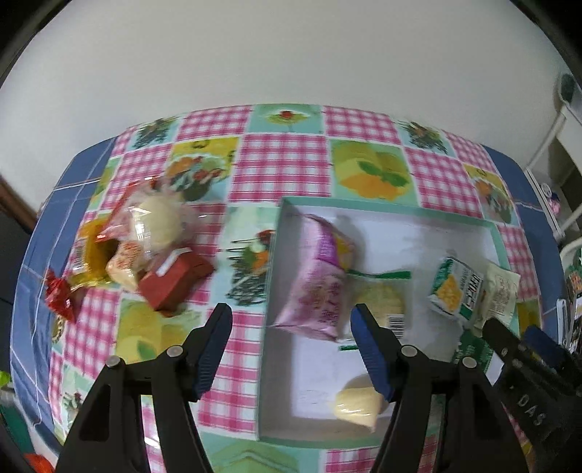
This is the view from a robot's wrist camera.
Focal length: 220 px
What's farther from the viewpoint: the point at (297, 340) or the point at (322, 93)? Answer in JSON.
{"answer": "point at (322, 93)"}

I need the actual distance from the point at (466, 199) to the point at (326, 71), not the on-screen one. Use centimeters. Answer in JSON.
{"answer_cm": 29.4}

Quick one: the point at (254, 257) or the point at (198, 85), which is farther out from the camera? Answer in JSON.
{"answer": "point at (198, 85)"}

What's the z-distance of the point at (326, 71) from the camera? Use centimeters. Answer in JSON.
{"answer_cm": 27.0}

Is the point at (421, 372) nearer the camera than the point at (466, 199), or is it the reverse? Answer in JSON.
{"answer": "point at (421, 372)"}

